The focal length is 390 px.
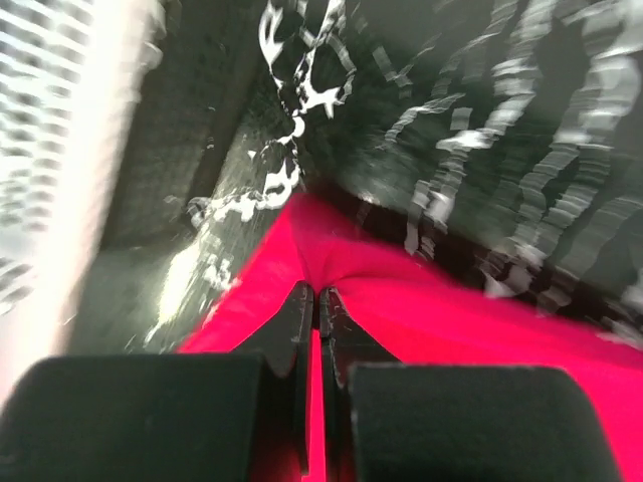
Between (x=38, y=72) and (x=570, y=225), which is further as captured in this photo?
(x=570, y=225)

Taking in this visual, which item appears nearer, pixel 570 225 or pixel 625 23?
pixel 625 23

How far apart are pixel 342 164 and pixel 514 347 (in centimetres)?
14.9

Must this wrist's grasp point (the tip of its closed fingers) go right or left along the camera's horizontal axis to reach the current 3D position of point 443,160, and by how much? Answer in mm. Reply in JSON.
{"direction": "right", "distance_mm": 68}

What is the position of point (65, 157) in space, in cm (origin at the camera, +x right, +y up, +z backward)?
(-13.4, 4.6, -20.2)

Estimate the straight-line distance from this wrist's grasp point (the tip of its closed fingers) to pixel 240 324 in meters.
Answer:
0.084

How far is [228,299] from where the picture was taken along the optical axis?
0.751 feet

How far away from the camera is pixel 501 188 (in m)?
0.220

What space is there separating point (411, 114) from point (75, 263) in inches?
8.08

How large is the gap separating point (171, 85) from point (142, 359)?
0.646 ft

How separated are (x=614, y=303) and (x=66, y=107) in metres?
0.336

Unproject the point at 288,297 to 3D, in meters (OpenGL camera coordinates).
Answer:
(-0.011, -0.017, -0.127)

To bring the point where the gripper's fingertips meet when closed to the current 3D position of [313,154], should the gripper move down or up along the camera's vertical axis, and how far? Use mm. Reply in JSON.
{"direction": "up", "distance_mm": 68}

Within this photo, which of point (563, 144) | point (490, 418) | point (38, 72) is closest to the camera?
point (490, 418)

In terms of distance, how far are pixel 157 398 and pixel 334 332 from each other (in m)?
0.068

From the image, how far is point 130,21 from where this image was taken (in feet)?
0.598

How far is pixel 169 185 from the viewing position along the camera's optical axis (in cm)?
21.4

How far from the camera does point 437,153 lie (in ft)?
0.698

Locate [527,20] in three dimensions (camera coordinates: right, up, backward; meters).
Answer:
(0.102, 0.112, -0.193)

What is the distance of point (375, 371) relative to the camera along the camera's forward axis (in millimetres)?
40

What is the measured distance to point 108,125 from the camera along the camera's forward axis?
0.197 m

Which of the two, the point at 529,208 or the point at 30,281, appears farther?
the point at 529,208

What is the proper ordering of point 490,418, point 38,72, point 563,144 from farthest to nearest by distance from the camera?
point 563,144
point 38,72
point 490,418

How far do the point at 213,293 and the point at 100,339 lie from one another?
80 mm

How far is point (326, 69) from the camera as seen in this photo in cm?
19.7

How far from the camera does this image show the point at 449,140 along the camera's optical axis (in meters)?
0.211

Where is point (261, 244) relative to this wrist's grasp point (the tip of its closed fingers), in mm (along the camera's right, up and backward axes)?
(-33, 19, -75)
